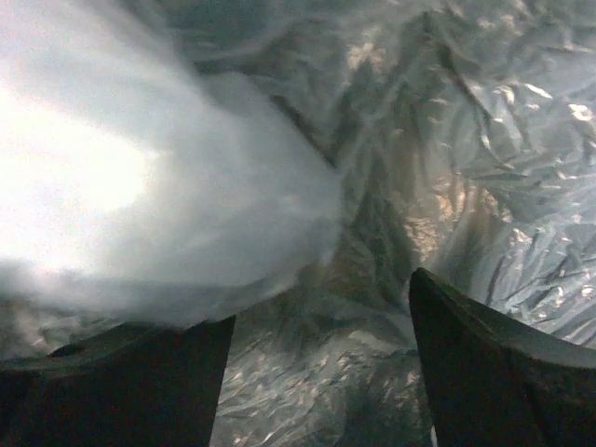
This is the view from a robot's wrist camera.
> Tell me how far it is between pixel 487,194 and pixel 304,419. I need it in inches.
4.3 in
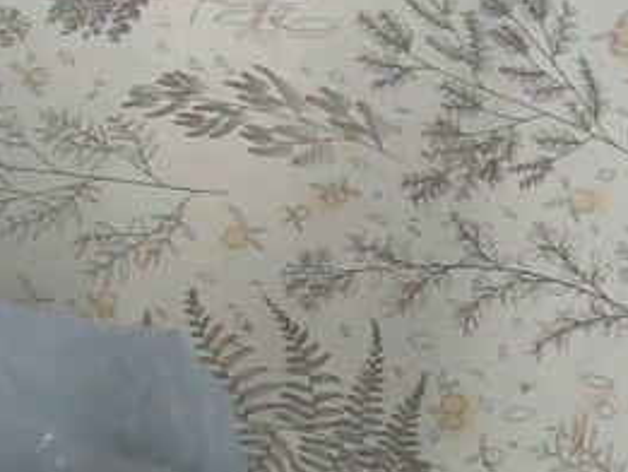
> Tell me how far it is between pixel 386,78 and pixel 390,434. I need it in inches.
5.6 in
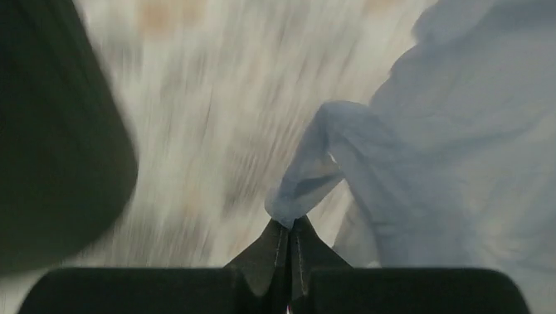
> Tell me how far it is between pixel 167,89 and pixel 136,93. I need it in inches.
1.2 in
